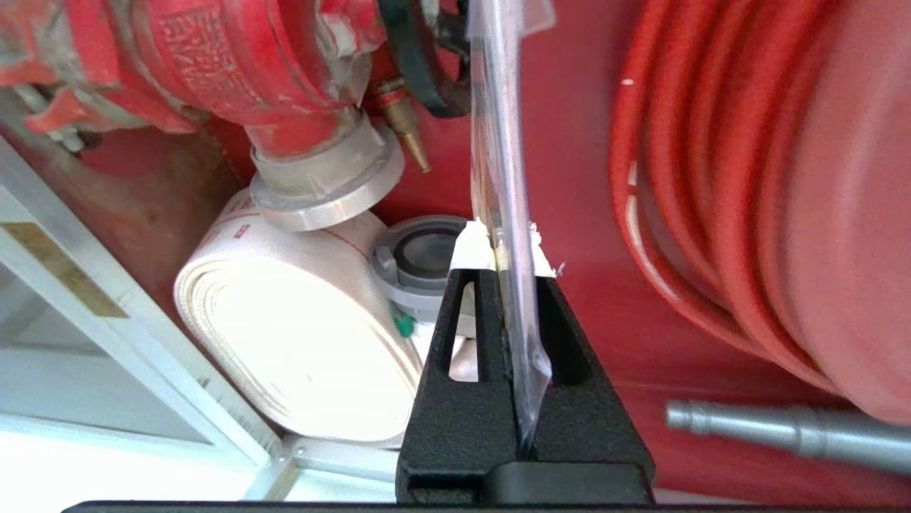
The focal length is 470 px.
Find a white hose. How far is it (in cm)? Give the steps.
Location: (282, 307)
Edge pixels: (175, 295), (397, 334)
Size in pixels = sqrt((397 - 175)^2 + (334 - 295)^2) = 225 px
Real size: about 18.1 cm
Depth = focal length * real size / size in pixels = 470 * 18.1 / 225 = 37.8 cm
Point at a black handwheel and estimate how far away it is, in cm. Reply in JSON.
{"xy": [415, 38], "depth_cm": 18.0}
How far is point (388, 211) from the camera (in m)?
0.428
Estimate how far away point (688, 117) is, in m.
0.251
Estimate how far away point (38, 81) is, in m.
0.260
